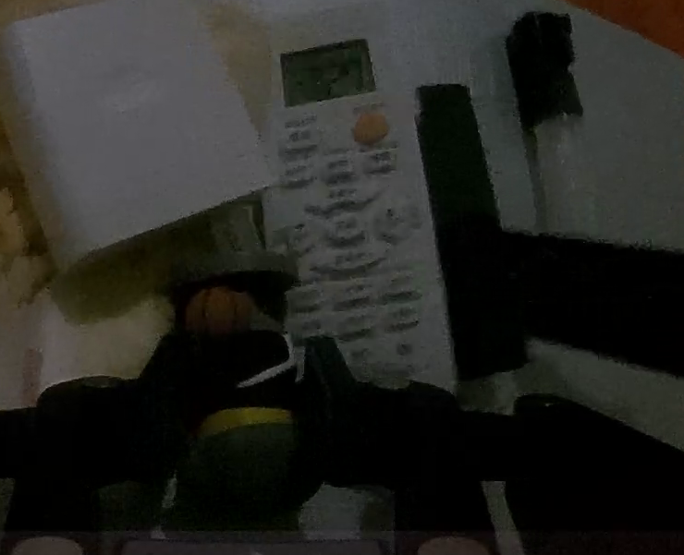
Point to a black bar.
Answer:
(461, 195)

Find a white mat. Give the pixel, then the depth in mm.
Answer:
[628, 122], 321 mm

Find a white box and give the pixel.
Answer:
(119,129)

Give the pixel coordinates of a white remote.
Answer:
(341,195)

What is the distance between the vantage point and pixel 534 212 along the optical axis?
27.5 centimetres

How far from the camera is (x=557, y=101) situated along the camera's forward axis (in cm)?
27.2

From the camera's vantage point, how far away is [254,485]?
12.9cm

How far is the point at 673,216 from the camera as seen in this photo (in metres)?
0.32
